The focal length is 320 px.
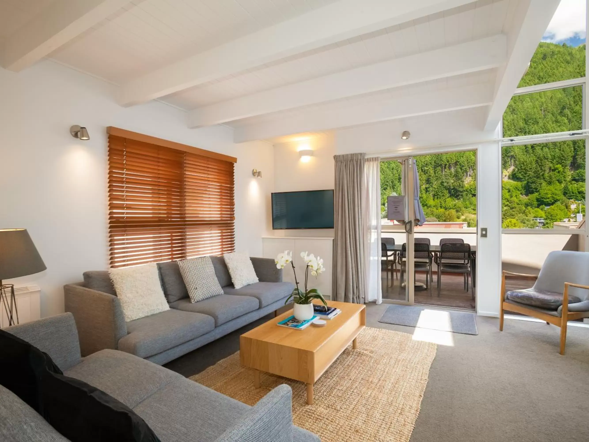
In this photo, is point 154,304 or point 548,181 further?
point 548,181

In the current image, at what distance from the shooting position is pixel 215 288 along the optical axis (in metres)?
3.55

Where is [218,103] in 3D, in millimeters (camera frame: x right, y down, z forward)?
(-921, -1423, 3833)

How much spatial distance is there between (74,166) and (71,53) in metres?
0.95

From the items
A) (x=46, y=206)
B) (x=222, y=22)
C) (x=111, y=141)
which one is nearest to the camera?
(x=222, y=22)

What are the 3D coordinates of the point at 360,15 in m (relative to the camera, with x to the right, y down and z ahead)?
(0.40, -1.25, 1.94)

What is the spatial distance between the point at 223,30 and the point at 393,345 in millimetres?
3135

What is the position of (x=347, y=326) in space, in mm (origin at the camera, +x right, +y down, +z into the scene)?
(466, 921, 2798)

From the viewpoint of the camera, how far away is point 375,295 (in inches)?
191

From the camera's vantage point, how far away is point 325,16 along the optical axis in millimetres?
2057

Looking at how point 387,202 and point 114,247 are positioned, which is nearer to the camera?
point 114,247

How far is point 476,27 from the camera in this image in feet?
7.89

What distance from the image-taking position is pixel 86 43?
2.50 meters

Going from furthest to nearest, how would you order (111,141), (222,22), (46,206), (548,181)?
(548,181) > (111,141) > (46,206) > (222,22)

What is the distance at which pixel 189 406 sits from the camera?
1463 mm

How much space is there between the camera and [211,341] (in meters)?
3.02

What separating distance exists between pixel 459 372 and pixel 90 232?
3512 mm

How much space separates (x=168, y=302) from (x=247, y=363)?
4.47ft

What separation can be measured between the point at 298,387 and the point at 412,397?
0.81 m

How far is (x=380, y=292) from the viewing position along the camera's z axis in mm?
4818

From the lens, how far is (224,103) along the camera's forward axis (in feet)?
12.4

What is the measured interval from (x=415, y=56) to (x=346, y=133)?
217 cm
